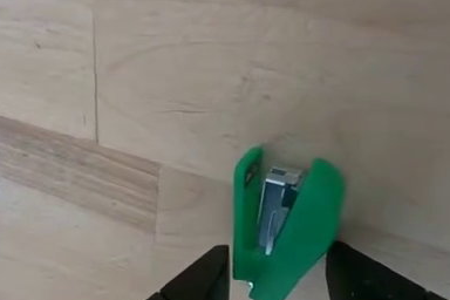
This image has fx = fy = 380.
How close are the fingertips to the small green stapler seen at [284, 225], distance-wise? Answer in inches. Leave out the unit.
0.8
